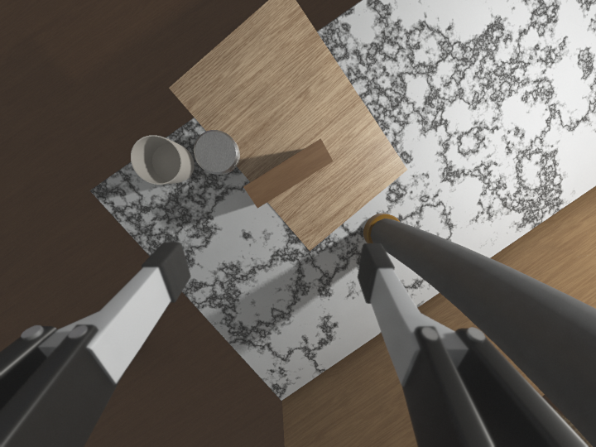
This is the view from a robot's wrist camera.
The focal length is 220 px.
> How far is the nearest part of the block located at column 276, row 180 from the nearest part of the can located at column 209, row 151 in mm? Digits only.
45
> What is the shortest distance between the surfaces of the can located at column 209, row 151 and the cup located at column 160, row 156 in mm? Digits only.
12
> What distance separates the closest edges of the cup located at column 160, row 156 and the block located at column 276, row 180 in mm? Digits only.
117
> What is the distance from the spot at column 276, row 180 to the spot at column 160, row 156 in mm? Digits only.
257
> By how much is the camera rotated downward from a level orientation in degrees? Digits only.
77
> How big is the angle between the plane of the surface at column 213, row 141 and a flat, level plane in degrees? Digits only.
0
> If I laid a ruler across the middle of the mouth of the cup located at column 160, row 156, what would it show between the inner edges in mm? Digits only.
81
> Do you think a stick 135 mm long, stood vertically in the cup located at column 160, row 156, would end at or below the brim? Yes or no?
no
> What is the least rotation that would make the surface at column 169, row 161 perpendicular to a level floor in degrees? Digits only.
90
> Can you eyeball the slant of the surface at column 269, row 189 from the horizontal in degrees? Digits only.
0
